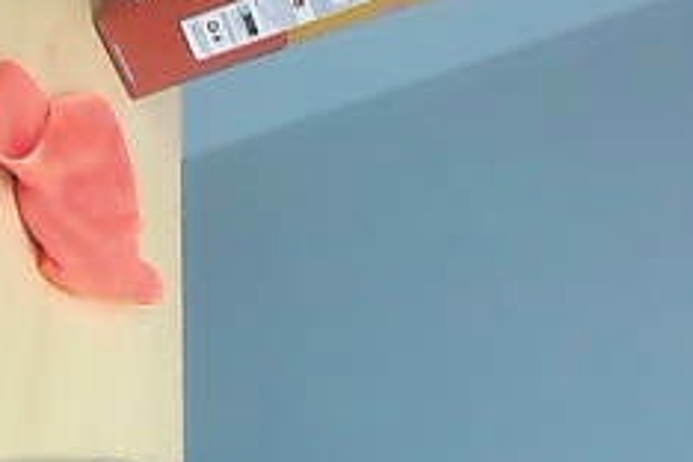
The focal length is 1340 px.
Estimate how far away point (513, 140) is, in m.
2.335
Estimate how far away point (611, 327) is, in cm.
201.5
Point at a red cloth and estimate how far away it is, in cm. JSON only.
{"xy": [60, 146], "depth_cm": 73.2}
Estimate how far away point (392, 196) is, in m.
2.383
